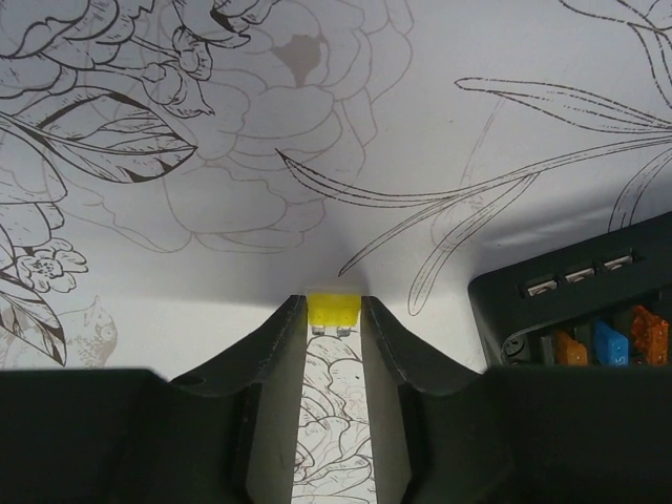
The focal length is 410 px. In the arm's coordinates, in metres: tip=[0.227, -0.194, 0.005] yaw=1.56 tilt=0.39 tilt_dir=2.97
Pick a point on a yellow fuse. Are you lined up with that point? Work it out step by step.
Yellow fuse: at (330, 310)
Going straight down, the gripper lands at: (319, 302)
Offset right in the image ≈ 0.004 m
Offset up in the image ≈ -0.003 m
Image right, in the arm's axes = (cos(yaw), sin(yaw)) = (cos(1.56), sin(1.56)) = (0.011, 1.000)
Image up, in the arm's axes = (-sin(yaw), cos(yaw)) = (-1.000, 0.011)
Move = offset right × image right + offset up × image up = 0.004 × (0.011, 1.000) + (-0.003) × (-1.000, 0.011) = (0.003, 0.004) m
Goal = tip + move = (0.227, -0.194) + (0.003, 0.004) = (0.230, -0.190) m
Length of the move = √(0.003² + 0.004²) = 0.005 m
Lined up (within 0.02 m)? 0.005 < 0.02, so yes
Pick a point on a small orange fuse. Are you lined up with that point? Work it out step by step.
Small orange fuse: at (570, 352)
Going straight down, the gripper lands at: (319, 302)
Offset right in the image ≈ 0.078 m
Offset up in the image ≈ -0.002 m
Image right, in the arm's axes = (cos(yaw), sin(yaw)) = (cos(1.56), sin(1.56)) = (0.011, 1.000)
Image up, in the arm's axes = (-sin(yaw), cos(yaw)) = (-1.000, 0.011)
Move = offset right × image right + offset up × image up = 0.078 × (0.011, 1.000) + (-0.002) × (-1.000, 0.011) = (0.003, 0.078) m
Goal = tip + move = (0.227, -0.194) + (0.003, 0.078) = (0.230, -0.116) m
Length of the move = √(0.003² + 0.078²) = 0.078 m
Lined up (within 0.02 m)? 0.078 ≥ 0.02, so no
